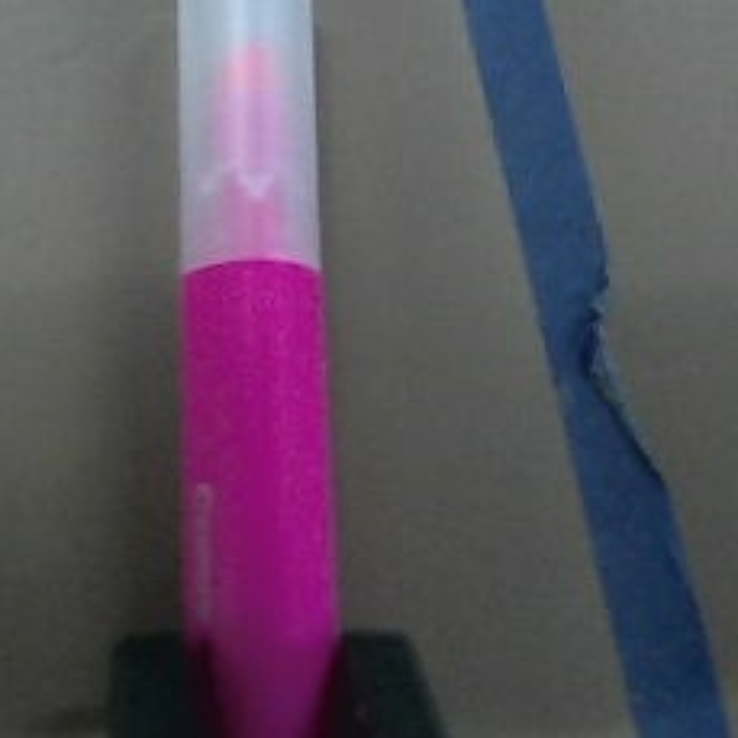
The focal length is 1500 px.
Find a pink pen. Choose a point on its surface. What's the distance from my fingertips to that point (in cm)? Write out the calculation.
Where the fingertips would meet: pixel (261, 736), depth ≈ 16.0 cm
Pink pen: pixel (256, 420), depth ≈ 15.2 cm
Forward = object depth − fingertip depth = 15.2 − 16.0 = -0.8 cm
Right of the fingertips ≈ -0.1 cm
Down from the fingertips ≈ -3.5 cm
Total distance = √(forward² + right² + down²) = √((-0.8)² + (-0.1)² + (-3.5)²) = 3.6 cm
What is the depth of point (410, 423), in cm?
16.7
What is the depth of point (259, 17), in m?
0.17
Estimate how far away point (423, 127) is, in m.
0.18
